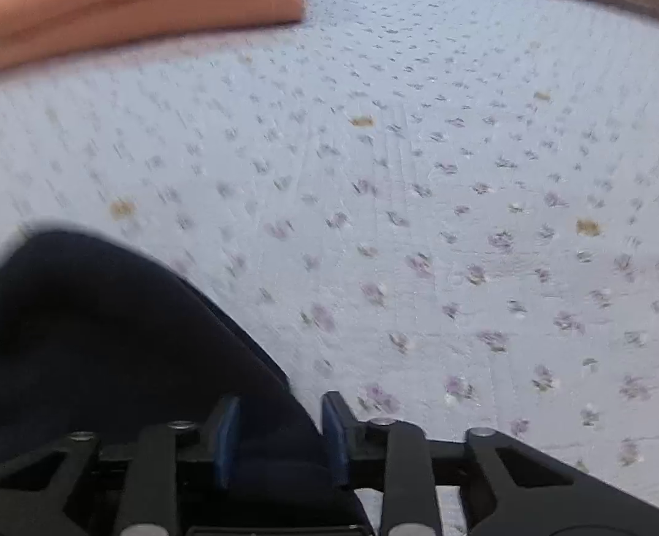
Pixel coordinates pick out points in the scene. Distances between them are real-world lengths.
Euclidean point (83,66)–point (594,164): 22 inches
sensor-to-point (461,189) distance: 11 inches
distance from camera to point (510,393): 7 inches
